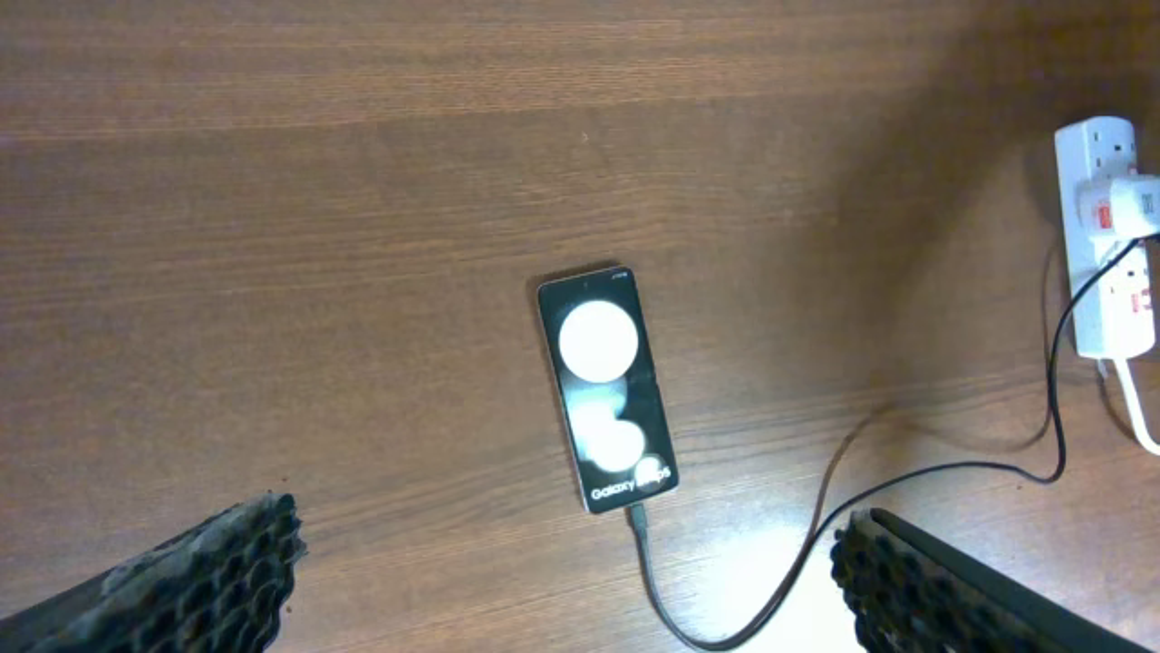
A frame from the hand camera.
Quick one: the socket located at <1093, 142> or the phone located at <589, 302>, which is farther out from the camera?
the socket
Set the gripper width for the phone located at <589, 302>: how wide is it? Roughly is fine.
3 inches
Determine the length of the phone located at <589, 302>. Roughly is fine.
6 inches
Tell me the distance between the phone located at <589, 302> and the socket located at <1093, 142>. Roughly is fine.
18 inches
